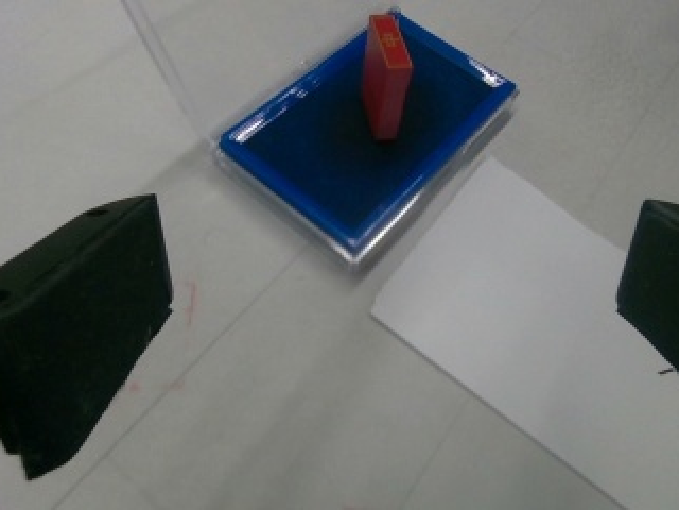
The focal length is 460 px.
**Question:** What's the camera's distance to the spot at pixel column 242, row 86?
**Answer:** Around 24.6 centimeters.

**Question:** So how far away from us is the spot at pixel column 648, row 94 in this picture?
**Answer:** Maybe 26.3 centimeters.

**Question:** I need the actual distance from the spot at pixel column 453, row 273 to the spot at pixel column 382, row 111, not the on-screen one.
**Answer:** It comes to 7.6 centimeters.

**Question:** Find the distance between the spot at pixel column 382, row 111 and the camera.
**Answer:** Looks like 19.8 centimeters.

**Question:** Estimate how far from the lens the spot at pixel column 453, row 273 is.
**Answer:** Roughly 20.1 centimeters from the viewpoint.

**Question:** Between the spot at pixel column 242, row 86 and the spot at pixel column 94, row 164, how far is it?
**Answer:** ~8.3 centimeters

